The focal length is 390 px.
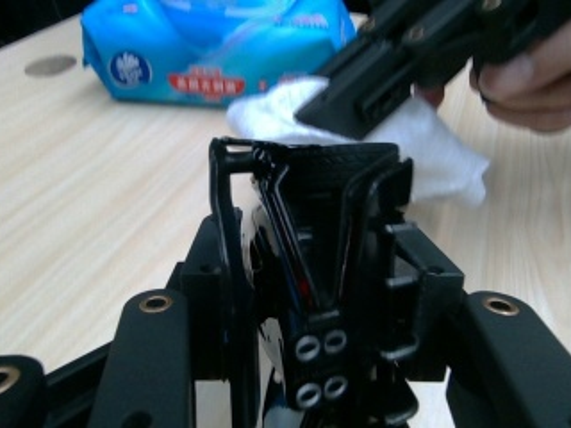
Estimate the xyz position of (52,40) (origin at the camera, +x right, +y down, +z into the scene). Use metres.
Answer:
(-0.264, -0.198, 0.422)

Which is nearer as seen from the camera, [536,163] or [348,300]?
[348,300]

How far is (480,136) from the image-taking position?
0.954 feet

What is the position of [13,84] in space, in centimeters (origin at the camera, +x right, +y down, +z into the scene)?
(-25.5, -12.1, 34.7)

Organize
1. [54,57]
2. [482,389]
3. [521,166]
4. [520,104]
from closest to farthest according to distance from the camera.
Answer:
[482,389], [520,104], [521,166], [54,57]

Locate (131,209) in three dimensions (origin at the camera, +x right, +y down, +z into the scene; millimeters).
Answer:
(-95, -3, 232)

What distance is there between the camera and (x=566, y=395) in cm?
5.2

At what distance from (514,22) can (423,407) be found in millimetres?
145

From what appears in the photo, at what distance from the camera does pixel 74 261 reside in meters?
0.20

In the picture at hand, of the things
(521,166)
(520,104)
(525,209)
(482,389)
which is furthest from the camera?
(521,166)

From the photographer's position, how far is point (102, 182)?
0.25 meters

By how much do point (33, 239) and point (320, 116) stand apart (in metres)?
0.18

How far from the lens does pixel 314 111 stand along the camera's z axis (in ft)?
0.41

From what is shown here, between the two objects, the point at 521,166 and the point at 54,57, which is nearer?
the point at 521,166

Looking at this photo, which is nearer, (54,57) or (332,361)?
(332,361)

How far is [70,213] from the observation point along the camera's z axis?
0.754 ft

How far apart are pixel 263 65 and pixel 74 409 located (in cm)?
26.2

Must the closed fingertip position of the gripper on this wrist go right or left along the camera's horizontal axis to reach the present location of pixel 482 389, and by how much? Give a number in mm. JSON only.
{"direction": "right", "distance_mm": 26}

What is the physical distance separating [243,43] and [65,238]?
0.18 m

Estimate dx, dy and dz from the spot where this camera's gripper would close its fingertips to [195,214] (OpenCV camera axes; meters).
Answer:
(-0.060, -0.006, 0.117)

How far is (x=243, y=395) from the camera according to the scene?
77 millimetres

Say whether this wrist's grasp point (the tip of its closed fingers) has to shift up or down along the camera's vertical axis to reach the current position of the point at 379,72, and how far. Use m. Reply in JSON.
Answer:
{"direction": "up", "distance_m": 0.054}

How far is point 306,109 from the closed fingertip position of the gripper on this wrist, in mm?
43

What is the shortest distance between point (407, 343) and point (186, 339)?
0.132 ft

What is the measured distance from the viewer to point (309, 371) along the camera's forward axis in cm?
6.9

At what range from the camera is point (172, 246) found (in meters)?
0.21

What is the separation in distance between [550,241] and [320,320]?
207mm
